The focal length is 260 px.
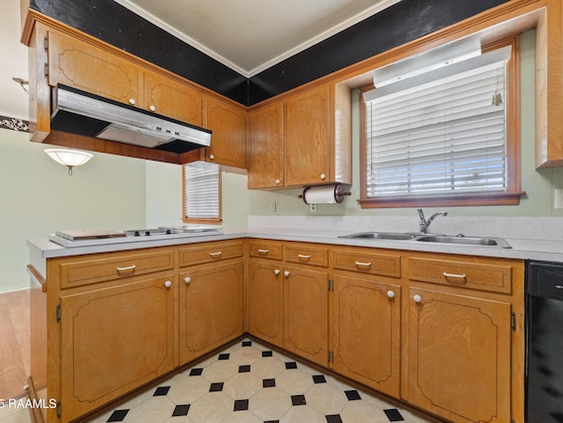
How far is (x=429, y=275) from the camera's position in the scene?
4.35 ft

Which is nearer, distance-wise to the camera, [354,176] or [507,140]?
[507,140]

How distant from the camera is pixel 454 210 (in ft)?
5.74

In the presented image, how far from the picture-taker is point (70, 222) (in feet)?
13.5

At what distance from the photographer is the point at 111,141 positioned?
2003 millimetres

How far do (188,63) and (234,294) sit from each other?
1.99 meters

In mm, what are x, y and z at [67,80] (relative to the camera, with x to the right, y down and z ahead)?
(-1263, -772, 1551)

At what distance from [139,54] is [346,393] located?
2.70 meters

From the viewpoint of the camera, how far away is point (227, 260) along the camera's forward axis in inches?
82.3

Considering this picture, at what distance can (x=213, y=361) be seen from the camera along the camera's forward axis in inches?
77.4

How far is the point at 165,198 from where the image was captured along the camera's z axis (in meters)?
3.92

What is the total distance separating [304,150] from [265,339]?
1597 mm

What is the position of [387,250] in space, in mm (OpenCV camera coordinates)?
(605, 221, 1468)

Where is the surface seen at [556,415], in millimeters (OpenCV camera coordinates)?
(1102, 816, 1020)

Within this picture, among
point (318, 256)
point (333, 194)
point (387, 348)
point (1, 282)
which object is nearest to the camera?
point (387, 348)

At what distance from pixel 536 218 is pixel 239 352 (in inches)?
86.4

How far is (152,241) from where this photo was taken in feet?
5.33

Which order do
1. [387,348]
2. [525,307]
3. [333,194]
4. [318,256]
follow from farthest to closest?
[333,194] → [318,256] → [387,348] → [525,307]

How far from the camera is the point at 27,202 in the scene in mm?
3787

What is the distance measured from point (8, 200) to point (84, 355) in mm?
3718

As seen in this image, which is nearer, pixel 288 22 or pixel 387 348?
pixel 387 348

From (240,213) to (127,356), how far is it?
1.80 m

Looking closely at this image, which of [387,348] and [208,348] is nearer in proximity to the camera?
[387,348]
